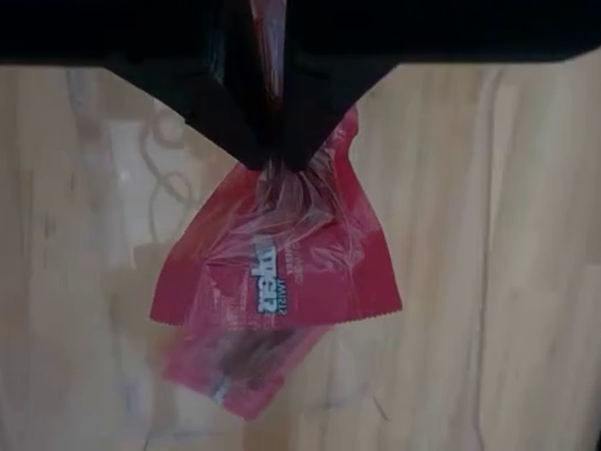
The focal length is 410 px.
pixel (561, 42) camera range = 1.3 in
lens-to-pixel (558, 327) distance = 10.6 in
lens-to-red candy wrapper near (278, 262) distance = 4.4 in
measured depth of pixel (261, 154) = 3.7 in
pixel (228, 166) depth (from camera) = 8.0 in
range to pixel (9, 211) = 7.5 in
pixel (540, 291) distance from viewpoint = 10.2 in
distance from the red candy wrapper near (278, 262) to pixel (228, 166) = 4.2 in
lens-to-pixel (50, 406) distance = 8.5 in
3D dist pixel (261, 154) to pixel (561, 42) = 2.7 in
